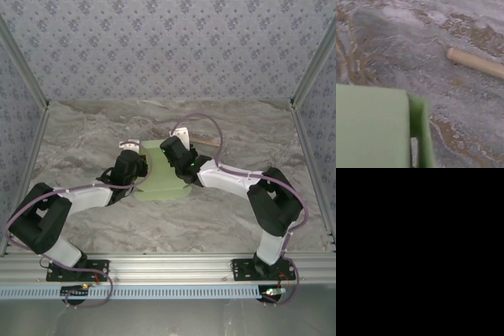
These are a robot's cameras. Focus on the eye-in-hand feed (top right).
distance the surface at (x=352, y=61) and the surface at (x=339, y=16)
A) 1.8 in
B) 4.0 in
C) 0.4 in
D) 0.8 in
-> A) 1.8 in
Give me the depth of the surface at (x=352, y=61).
A) 5.2 in
B) 9.7 in
C) 2.7 in
D) 18.2 in
-> B) 9.7 in
need distance the surface at (x=417, y=36) to the surface at (x=459, y=37)
A) 0.9 in
B) 1.4 in
C) 0.6 in
-> B) 1.4 in
Where along the depth axis is the surface at (x=372, y=35), counting from the camera?
A) 22.4 in
B) 10.2 in
C) 49.1 in
-> B) 10.2 in
Depth estimate for the surface at (x=490, y=155), please.
A) 6.2 in
B) 2.9 in
C) 9.0 in
D) 4.3 in
-> C) 9.0 in
How far away from the viewer does the surface at (x=377, y=79) sit?
A) 4.4 in
B) 9.6 in
C) 0.9 in
D) 2.0 in
-> B) 9.6 in
